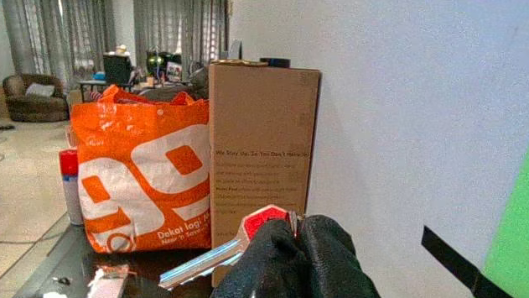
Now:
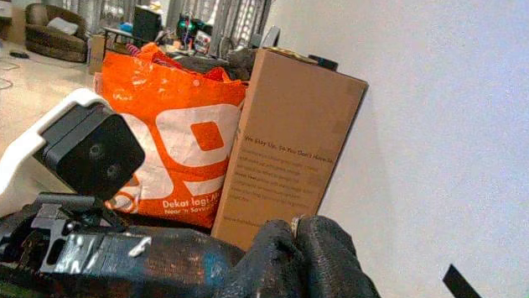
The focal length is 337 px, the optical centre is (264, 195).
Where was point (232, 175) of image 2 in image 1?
[214, 192]
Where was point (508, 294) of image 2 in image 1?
[478, 242]
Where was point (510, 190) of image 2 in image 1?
[458, 138]
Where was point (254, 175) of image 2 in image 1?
[235, 187]
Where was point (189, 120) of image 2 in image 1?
[163, 149]
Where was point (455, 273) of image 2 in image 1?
[430, 233]
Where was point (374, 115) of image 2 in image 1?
[333, 100]
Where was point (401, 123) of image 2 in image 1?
[356, 101]
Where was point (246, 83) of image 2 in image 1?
[208, 100]
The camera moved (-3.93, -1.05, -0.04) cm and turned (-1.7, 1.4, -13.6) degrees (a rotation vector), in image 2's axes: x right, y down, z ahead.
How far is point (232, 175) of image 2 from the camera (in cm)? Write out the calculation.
In image 1: (214, 192)
Lens distortion: small
Corrected for the turn = (214, 192) rotated by (1.7, -1.4, 13.6) degrees = (209, 169)
Parallax in x = 209 − 232 = -23 px
Pixels from centre = 209 − 264 = -55 px
Depth = (focal length × move right − pixels from centre × move ahead) / parallax = (337 × (-3.93) − (-55) × (-0.04)) / (-23) = (-1324.41 − 2.2) / (-23) = -1326.61 / (-23) = 57.7 cm
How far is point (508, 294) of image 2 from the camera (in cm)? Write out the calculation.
In image 1: (478, 242)
Lens distortion: small
Corrected for the turn = (478, 242) rotated by (1.7, -1.4, 13.6) degrees = (450, 278)
Parallax in x = 450 − 508 = -58 px
Pixels from centre = 450 − 264 = 186 px
Depth = (focal length × move right − pixels from centre × move ahead) / parallax = (337 × (-3.93) − 186 × (-0.04)) / (-58) = (-1324.41 − (-7.44)) / (-58) = -1316.97 / (-58) = 22.7 cm
